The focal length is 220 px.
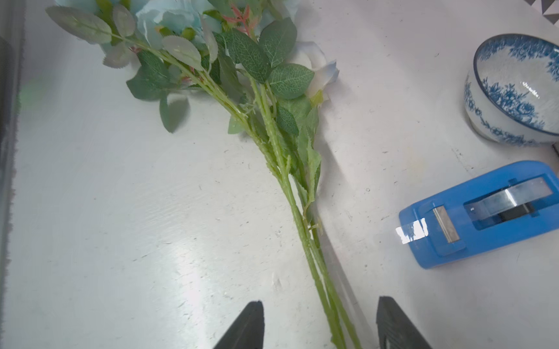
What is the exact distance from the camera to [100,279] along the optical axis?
0.614 ft

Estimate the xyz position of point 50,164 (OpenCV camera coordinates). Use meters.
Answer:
(-0.215, -0.008, 0.236)

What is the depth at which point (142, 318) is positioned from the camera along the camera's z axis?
17.3 centimetres

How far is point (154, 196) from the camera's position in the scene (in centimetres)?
21.5

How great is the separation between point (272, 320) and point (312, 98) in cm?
18.6

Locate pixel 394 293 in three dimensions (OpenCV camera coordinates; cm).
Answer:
(9.5, 9.1, 16.4)

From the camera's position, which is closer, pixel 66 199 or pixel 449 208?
pixel 449 208

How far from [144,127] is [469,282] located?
341 mm

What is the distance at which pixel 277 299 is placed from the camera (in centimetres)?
16.9

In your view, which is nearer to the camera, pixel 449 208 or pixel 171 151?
pixel 449 208

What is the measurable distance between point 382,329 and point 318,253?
4.45 inches

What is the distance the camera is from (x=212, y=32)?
0.226 metres

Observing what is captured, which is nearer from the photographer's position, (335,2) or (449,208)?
(449,208)

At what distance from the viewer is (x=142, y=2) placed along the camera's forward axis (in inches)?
9.78

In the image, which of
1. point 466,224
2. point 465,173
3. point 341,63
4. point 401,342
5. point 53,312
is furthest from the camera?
point 341,63

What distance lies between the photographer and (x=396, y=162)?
0.706ft

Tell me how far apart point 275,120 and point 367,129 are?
0.348ft

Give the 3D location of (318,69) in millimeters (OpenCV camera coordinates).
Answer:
(40, -96, 217)

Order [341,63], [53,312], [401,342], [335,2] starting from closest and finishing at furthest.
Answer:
1. [401,342]
2. [53,312]
3. [341,63]
4. [335,2]

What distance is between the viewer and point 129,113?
0.855 feet

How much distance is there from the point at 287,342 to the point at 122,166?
213 mm

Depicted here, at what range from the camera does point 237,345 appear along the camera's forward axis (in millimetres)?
70

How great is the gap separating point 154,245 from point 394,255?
207 millimetres
